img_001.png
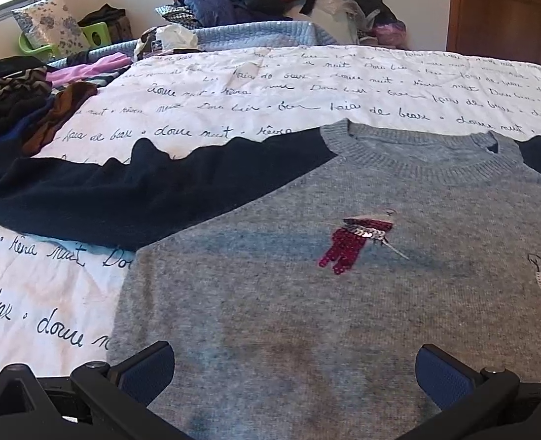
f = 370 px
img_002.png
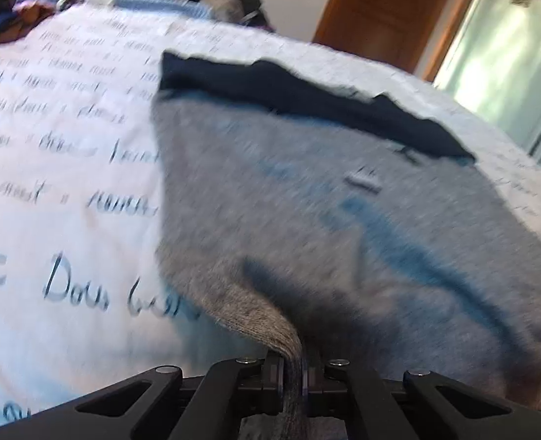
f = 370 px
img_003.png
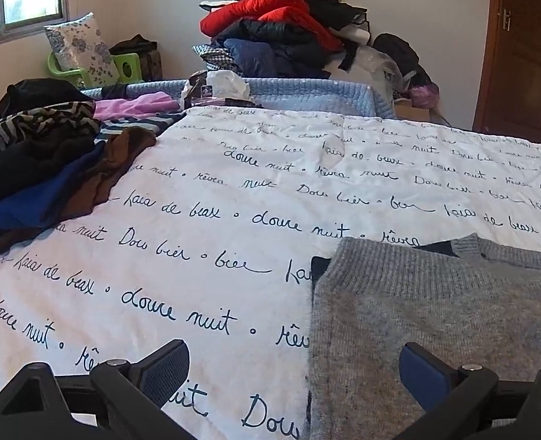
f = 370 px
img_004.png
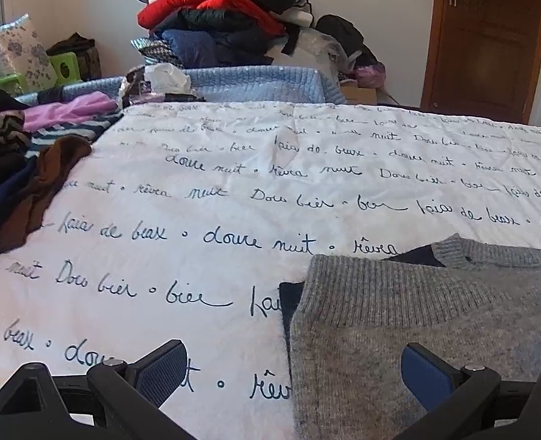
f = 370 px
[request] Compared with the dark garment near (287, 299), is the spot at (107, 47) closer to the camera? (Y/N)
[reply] N
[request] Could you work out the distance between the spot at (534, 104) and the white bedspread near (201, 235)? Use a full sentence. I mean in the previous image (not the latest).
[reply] Between the spot at (534, 104) and the white bedspread near (201, 235), the distance is 2.668 m.
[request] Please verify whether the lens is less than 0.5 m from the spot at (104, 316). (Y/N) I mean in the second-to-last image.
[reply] Y
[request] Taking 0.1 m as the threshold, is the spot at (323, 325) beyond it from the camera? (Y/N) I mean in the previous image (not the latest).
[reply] Y
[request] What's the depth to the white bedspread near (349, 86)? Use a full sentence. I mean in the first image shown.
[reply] The white bedspread near (349, 86) has a depth from the camera of 0.479 m.
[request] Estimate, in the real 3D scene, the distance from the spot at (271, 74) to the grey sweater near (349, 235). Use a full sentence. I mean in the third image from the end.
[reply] A straight line from the spot at (271, 74) to the grey sweater near (349, 235) would be 0.261 m long.
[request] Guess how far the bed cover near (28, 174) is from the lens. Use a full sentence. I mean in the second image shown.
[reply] The bed cover near (28, 174) is at a depth of 0.206 m.
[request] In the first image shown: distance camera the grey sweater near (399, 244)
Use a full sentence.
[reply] The estimated depth of the grey sweater near (399, 244) from the camera is 0.224 m.
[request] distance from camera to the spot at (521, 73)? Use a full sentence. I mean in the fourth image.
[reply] From the lens, the spot at (521, 73) is about 2.072 m away.
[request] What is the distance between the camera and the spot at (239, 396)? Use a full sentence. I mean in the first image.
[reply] The range from the camera to the spot at (239, 396) is 0.161 m.
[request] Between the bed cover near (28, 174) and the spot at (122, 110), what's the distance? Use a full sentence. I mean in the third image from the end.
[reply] A string stretched from the bed cover near (28, 174) to the spot at (122, 110) would measure 0.128 m.
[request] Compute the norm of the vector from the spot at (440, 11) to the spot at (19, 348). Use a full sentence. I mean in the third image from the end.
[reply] distance from the spot at (440, 11) to the spot at (19, 348) is roughly 3.293 m
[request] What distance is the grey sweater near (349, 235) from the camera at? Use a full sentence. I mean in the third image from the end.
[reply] The depth of the grey sweater near (349, 235) is 0.234 m.
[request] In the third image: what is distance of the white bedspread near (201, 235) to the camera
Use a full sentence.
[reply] The distance from the camera to the white bedspread near (201, 235) is 0.344 m.
